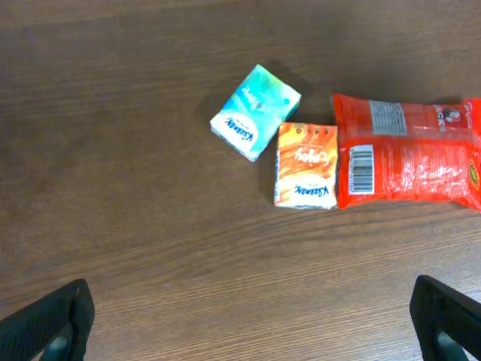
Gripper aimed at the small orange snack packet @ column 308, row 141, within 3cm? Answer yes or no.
No.
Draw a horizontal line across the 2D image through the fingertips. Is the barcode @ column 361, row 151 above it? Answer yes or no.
Yes.
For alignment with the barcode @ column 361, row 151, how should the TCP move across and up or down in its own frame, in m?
Right: 0.096m / down: 0.032m.
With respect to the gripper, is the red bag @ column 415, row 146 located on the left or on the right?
Right.
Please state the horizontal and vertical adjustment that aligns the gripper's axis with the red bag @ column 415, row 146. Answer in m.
Right: 0.145m / down: 0.029m.
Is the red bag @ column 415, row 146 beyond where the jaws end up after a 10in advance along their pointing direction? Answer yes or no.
No.
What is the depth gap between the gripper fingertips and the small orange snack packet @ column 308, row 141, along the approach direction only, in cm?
20.8cm.
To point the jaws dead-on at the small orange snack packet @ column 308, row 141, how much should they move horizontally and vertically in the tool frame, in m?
Right: 0.049m / down: 0.025m.
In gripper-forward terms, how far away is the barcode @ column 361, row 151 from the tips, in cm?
20.2cm.
